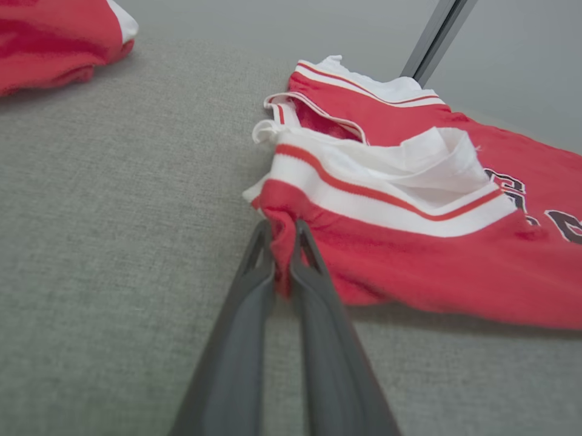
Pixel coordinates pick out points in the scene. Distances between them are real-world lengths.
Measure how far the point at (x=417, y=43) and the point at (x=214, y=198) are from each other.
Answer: 62 cm
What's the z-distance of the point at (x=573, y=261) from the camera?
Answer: 16 cm
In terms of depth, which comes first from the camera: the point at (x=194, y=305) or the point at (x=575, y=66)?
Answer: The point at (x=194, y=305)
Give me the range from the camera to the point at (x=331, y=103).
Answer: 24 cm
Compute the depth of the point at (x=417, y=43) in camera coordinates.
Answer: 58 cm
